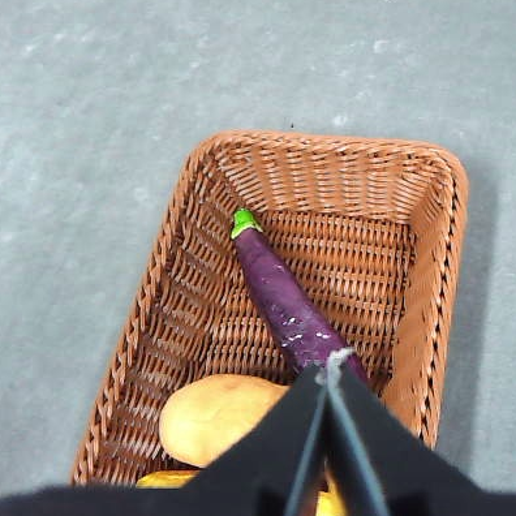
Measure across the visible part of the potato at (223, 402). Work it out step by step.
Physical span: about 6.2 cm
Opposite edges: (166, 450), (254, 376)
Span in pixels = sqrt((254 - 166)^2 + (450 - 376)^2) = 115 px
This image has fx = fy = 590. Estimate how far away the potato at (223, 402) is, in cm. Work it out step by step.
Distance from the camera = focal length * physical span / span in pixels = 590 * 6.2 / 115 = 31.8 cm
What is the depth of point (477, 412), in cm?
37.0
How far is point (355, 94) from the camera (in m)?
0.494
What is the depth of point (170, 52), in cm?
54.4
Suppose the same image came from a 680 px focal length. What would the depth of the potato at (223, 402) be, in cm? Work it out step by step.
Distance from the camera = focal length * physical span / span in pixels = 680 * 6.2 / 115 = 36.7 cm
